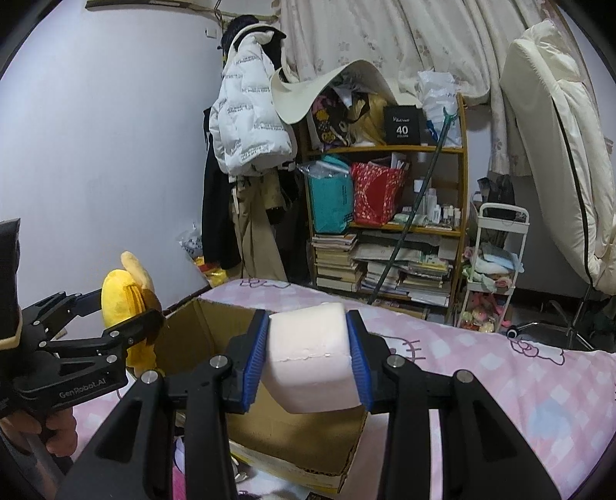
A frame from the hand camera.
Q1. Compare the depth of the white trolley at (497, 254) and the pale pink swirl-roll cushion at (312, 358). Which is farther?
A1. The white trolley.

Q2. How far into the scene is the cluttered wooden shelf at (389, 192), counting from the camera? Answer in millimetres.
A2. 888 millimetres.

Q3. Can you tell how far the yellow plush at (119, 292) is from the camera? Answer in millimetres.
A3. 143 millimetres.

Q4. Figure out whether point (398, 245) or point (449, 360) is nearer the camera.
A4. Point (449, 360).

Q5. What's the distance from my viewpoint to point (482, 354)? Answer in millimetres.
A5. 279 millimetres.

